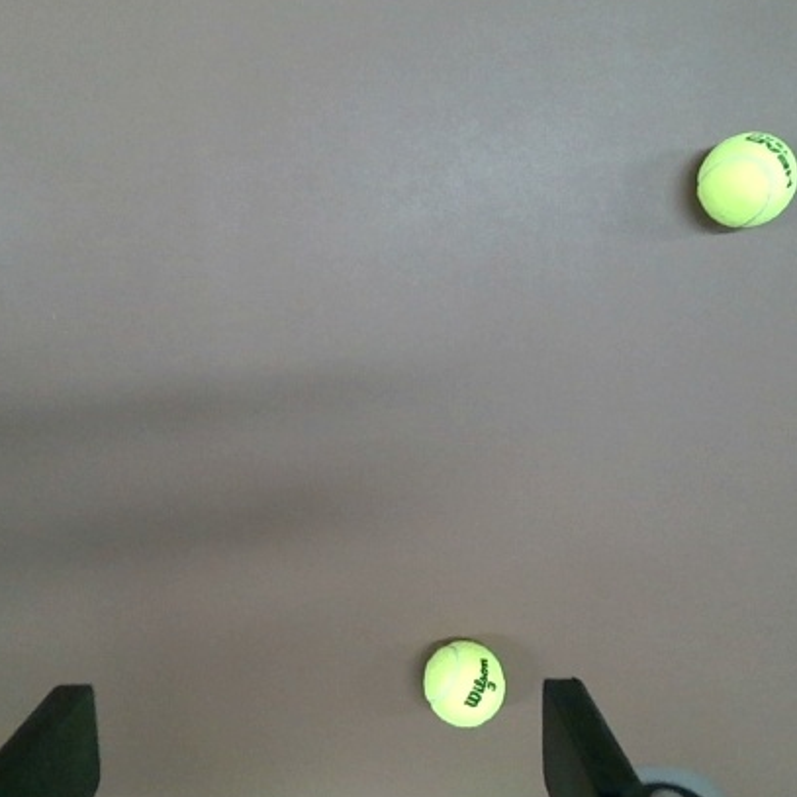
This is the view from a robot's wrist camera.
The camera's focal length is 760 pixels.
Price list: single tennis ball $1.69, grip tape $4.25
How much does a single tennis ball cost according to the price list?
$1.69
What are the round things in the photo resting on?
They are resting on a smooth, plain greyish-brown surface.
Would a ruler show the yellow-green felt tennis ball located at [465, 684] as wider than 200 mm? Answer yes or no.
no
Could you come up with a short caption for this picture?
Two tennis balls rest on a plain greyish-brown surface below a gripper.
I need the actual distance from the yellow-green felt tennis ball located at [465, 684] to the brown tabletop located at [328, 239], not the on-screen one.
371 mm
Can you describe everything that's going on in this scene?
Two bright yellow-green balls sit on a smooth, greyish-brown surface, one near the upper right corner and the other near the bottom. Dark gripper fingers poke in from the bottom edge, and soft shadows stretch across the left side. The rest of the surface is bare.
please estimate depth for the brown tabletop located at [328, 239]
598 mm
